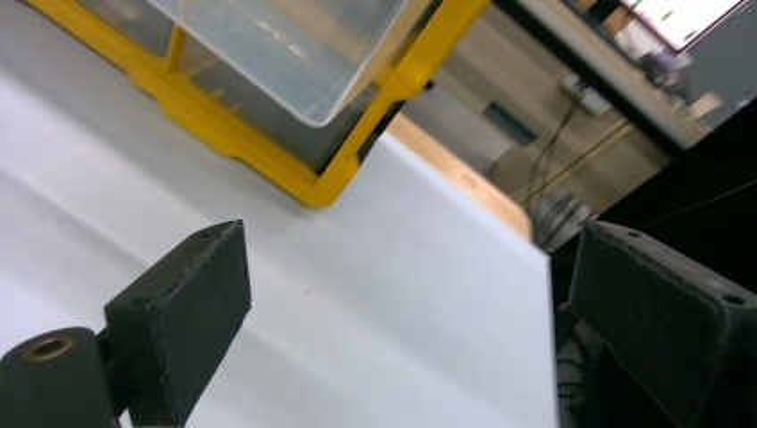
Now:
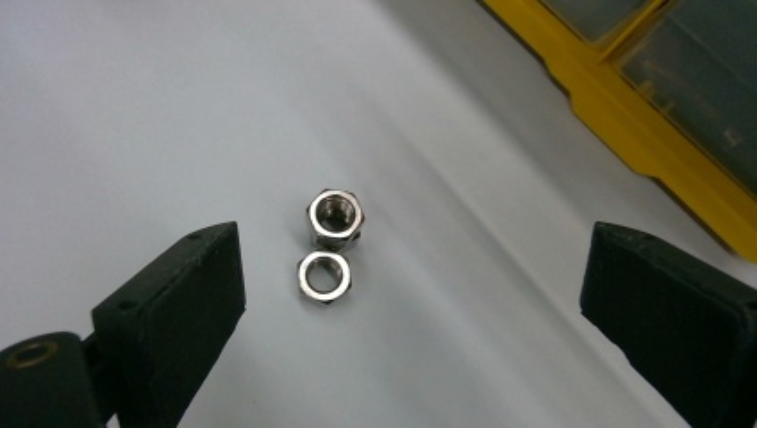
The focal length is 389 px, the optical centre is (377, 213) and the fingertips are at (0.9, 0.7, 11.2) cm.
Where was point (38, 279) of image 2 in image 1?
out of view
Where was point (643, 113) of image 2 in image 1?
[217, 113]
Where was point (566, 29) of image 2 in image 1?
[138, 47]
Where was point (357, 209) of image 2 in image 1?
out of view
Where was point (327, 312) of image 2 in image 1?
out of view
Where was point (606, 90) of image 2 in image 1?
[182, 96]
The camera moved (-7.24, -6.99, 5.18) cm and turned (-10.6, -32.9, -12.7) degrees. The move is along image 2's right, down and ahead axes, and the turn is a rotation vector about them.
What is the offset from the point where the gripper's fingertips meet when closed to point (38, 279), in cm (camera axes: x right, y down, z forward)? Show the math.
Match in image 1: out of view, so can't triangulate
Depth ≈ 14.3 cm
Right of the camera = (x − centre x) × depth / focal length = (38 − 377) × 14.3 / 389 = -12.5 cm
Down from the camera = (y − centre y) × depth / focal length = (279 − 213) × 14.3 / 389 = 2.4 cm
From the fingertips = (right, down, depth) − fingertips = (-12.5, 2.4, 14.3) − (0.9, 0.7, 11.2) = (-13.4, 1.7, 3.1) cm
Between the fingers? no
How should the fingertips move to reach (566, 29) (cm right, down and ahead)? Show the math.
Match in image 1: (138, 47)
Lens distortion: small
Without the rotation = (138, 47) rotated by (10.6, 32.9, 12.7) degrees = (422, -41)
Disparity in x = 422 − 566 = -144 px
Pixels from centre = 422 − 377 = 45 px
Depth = (focal length × move right − pixels from centre × move ahead) / disparity = (389 × (-7.24) − 45 × 5.18) / (-144) = (-2816.36 − 233.1) / (-144) = -3049.46 / (-144) = 21.2 cm
Right of the camera ≈ 10.4 cm
Down from the camera ≈ -10.2 cm
From the fingertips = (right, down, depth) − fingertips = (10.4, -10.2, 21.2) − (0.9, 0.7, 11.2) = (9.5, -10.9, 10.0) cm
Between the fingers? no
